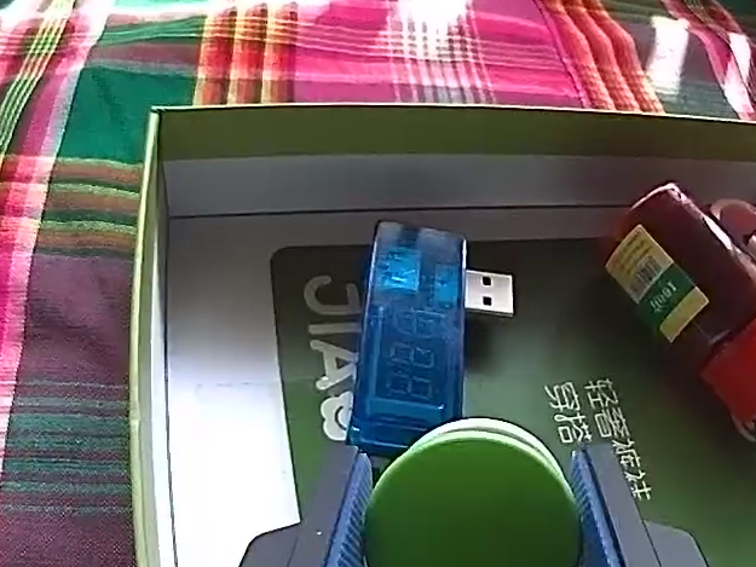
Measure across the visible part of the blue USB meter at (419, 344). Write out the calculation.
Physical size ≈ 2.2 cm
Endpoints: (361, 337), (465, 350)
Size in pixels = √((465 − 361)² + (350 − 337)²) = 105 px
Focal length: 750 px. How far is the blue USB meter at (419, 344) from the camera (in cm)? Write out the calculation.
Depth = focal length × physical size / size in pixels = 750 × 2.2 / 105 = 15.7 cm
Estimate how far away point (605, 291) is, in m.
0.194
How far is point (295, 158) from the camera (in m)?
0.173
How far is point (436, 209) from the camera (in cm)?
19.6
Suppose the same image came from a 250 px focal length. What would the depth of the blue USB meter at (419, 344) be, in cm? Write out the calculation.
Depth = focal length × physical size / size in pixels = 250 × 2.2 / 105 = 5.2 cm
